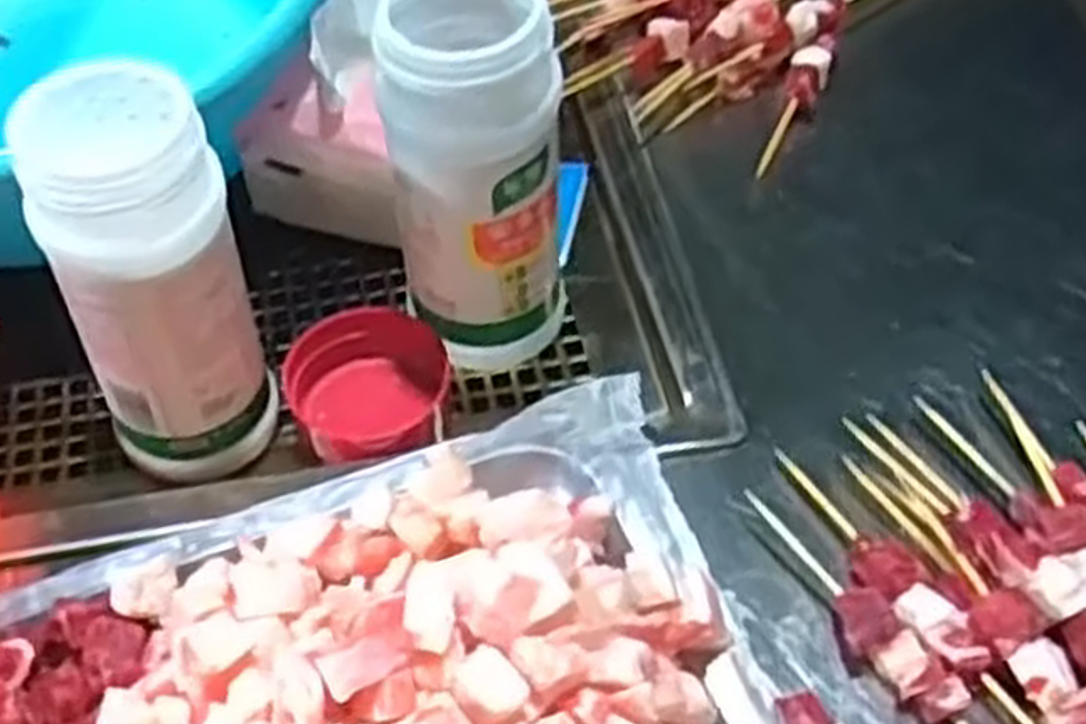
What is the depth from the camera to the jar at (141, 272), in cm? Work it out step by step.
Opposite edges: (90, 61), (195, 482)
Actual span across the line of sight ≈ 15.5 cm
Span in the image = √((195 − 90)² + (482 − 61)²) = 434 px
Focal length ≈ 1250 px
Distance = focal length × actual span ÷ span in the image = 1250 × 15.5 ÷ 434 = 44.6 cm
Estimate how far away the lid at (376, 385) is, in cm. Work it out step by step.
Opposite edges: (280, 380), (451, 380)
Actual span across the line of sight ≈ 6.9 cm
Span in the image = 451 − 280 = 171 px
Distance = focal length × actual span ÷ span in the image = 1250 × 6.9 ÷ 171 = 50.4 cm
